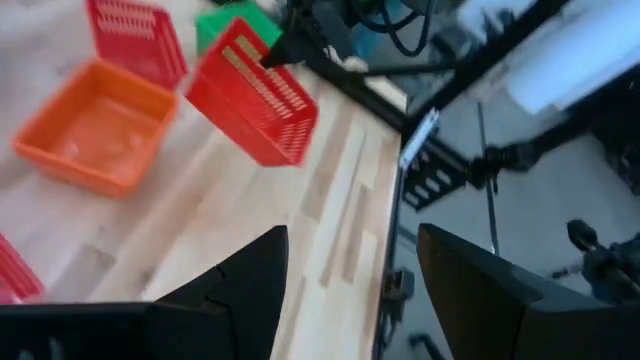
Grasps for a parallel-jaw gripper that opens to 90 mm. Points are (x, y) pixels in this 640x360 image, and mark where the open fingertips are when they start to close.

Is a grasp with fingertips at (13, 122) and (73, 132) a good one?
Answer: Yes

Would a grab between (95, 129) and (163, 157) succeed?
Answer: Yes

